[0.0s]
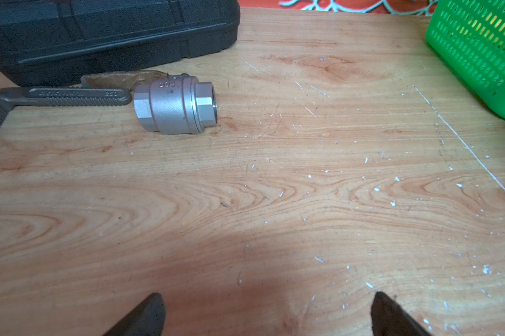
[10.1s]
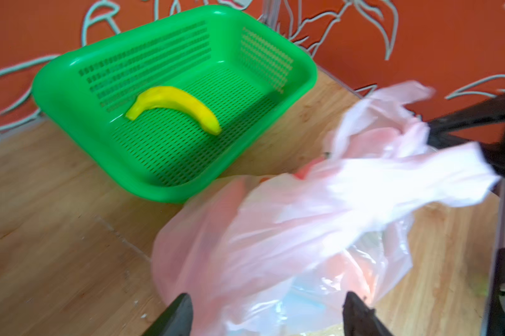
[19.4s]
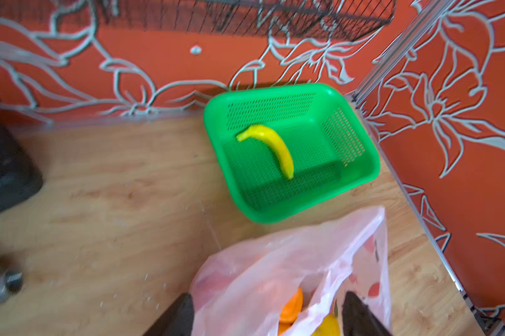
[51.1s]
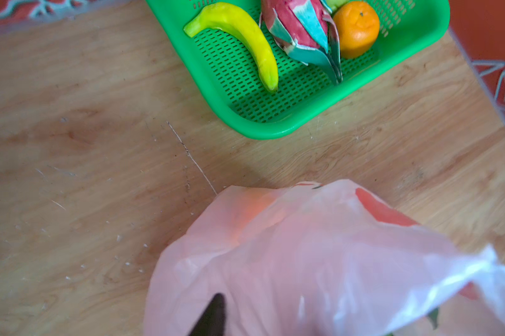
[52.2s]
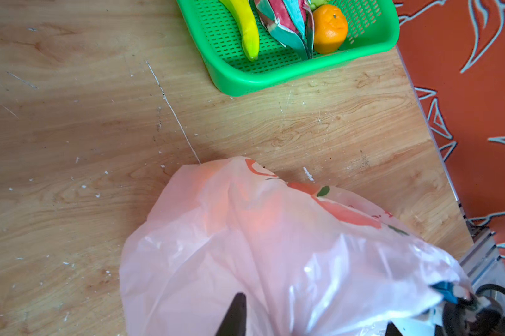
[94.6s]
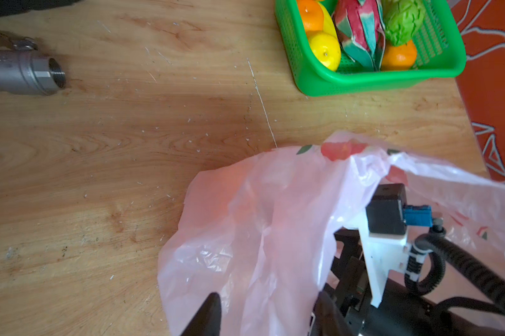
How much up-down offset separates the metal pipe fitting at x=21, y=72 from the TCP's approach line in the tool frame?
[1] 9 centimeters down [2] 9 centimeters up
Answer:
[2] 9 centimeters up
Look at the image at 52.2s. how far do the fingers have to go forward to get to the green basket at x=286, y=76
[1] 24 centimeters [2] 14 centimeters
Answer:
[1] 24 centimeters
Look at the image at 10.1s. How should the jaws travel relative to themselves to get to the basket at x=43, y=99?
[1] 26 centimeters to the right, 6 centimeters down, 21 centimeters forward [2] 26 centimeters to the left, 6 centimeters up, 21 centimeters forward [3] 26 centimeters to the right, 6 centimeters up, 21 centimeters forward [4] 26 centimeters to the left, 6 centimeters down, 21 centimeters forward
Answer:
[2] 26 centimeters to the left, 6 centimeters up, 21 centimeters forward
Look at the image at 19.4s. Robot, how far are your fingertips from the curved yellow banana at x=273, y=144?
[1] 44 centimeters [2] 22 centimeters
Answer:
[1] 44 centimeters
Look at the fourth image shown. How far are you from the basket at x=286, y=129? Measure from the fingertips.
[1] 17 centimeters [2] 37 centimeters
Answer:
[1] 17 centimeters
